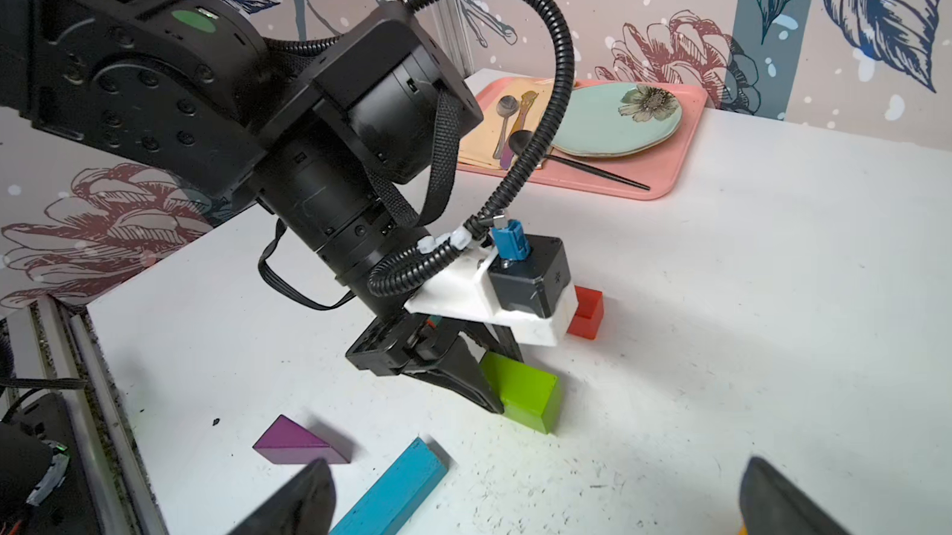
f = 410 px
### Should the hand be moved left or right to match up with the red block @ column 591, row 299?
Right

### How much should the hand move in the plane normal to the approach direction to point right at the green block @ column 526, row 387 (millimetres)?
10 millimetres left, 123 millimetres down

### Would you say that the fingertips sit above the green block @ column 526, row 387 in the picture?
No

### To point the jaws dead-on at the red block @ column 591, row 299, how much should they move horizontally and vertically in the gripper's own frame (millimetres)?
43 millimetres right, 103 millimetres down

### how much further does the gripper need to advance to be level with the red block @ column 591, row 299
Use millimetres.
226 millimetres

